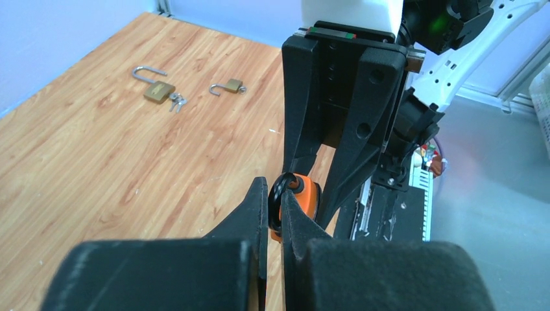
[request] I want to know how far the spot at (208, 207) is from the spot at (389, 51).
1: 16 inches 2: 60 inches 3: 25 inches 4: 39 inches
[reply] 1
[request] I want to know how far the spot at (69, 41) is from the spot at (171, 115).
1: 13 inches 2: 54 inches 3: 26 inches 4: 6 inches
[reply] 1
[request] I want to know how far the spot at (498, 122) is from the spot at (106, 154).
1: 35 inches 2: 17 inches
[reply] 1
